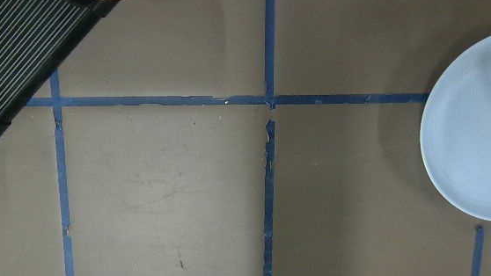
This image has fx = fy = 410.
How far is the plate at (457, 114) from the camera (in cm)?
43.5
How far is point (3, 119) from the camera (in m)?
0.46
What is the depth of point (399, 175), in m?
0.46
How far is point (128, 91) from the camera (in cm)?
45.7
